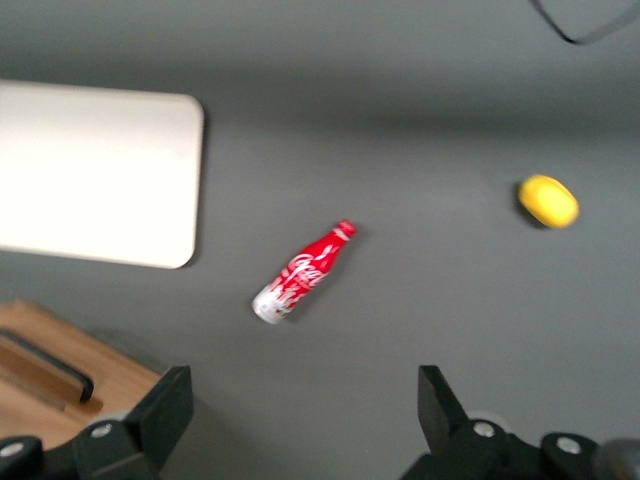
Relative to the camera, the yellow lemon sits at a depth of 52.2cm.
The estimated depth of the Coca-Cola bottle from the camera is 55.6cm.
Along its longest axis, the Coca-Cola bottle measures 19.4cm.
The estimate for the length of the yellow lemon is 8.5cm.
Measured across, the Coca-Cola bottle comes to 5.1cm.
